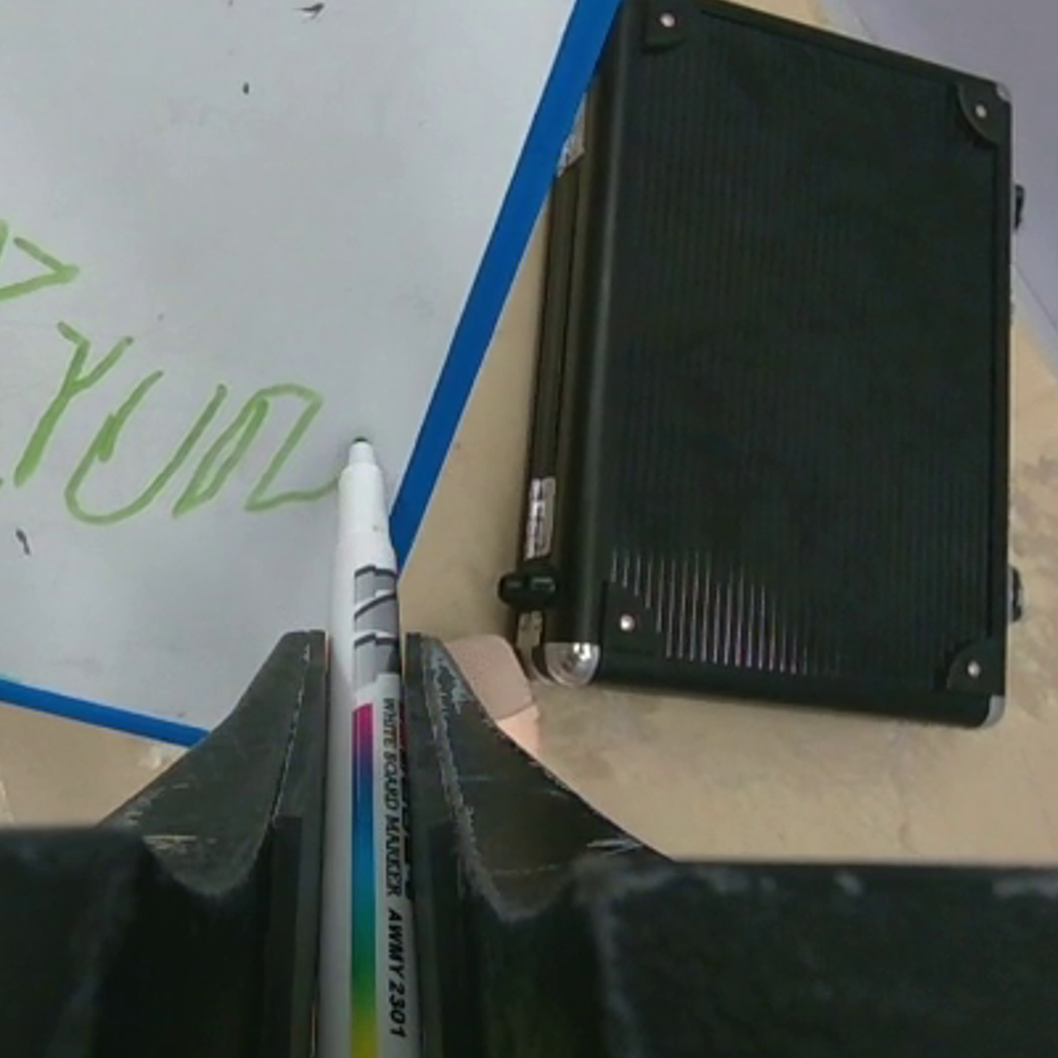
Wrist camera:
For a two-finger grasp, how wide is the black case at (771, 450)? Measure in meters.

0.205 meters.

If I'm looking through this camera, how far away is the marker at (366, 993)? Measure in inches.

3.7 inches.

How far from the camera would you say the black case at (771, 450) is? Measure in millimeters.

417 millimeters.

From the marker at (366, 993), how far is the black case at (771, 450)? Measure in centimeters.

36.6 centimeters.

